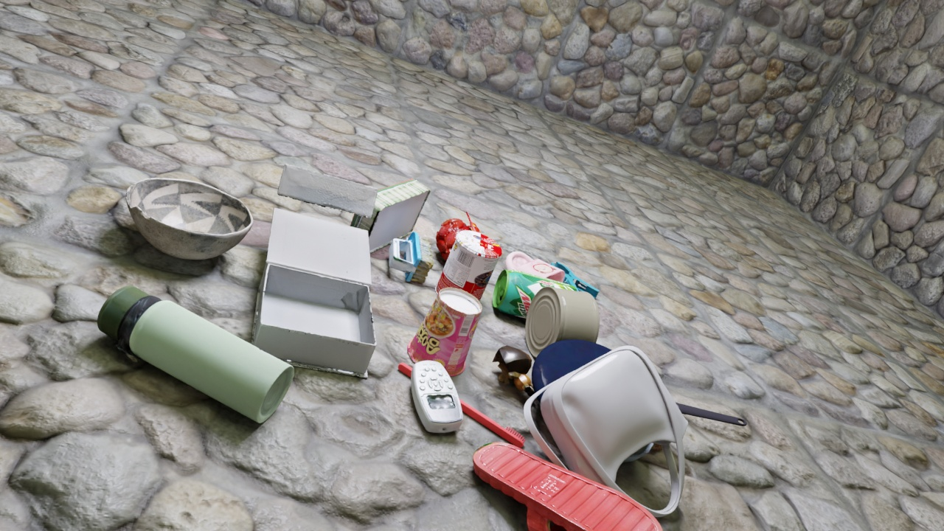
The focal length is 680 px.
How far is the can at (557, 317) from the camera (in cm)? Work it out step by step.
Edges: (525, 322), (599, 322)
Real span across the line of sight ≈ 12.8 cm
Apparent span = 599 − 525 = 74 px
Depth = focal length × real span / apparent span = 680 × 12.8 / 74 = 117.6 cm
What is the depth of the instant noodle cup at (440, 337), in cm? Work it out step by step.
Edges: (461, 289), (433, 360)
Real span across the line of sight ≈ 11.7 cm
Apparent span = √((461 − 433)² + (360 − 289)²) = 76 px
Depth = focal length × real span / apparent span = 680 × 11.7 / 76 = 104.7 cm
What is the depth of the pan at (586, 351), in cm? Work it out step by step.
Edges: (532, 385), (746, 421)
Real span across the line of sight ≈ 33.3 cm
Apparent span = √((746 − 532)² + (421 − 385)²) = 217 px
Depth = focal length × real span / apparent span = 680 × 33.3 / 217 = 104.4 cm
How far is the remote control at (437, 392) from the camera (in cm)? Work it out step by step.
Edges: (423, 360), (447, 433)
Real span across the line of sight ≈ 10.5 cm
Apparent span = √((447 − 423)² + (433 − 360)²) = 77 px
Depth = focal length × real span / apparent span = 680 × 10.5 / 77 = 92.7 cm
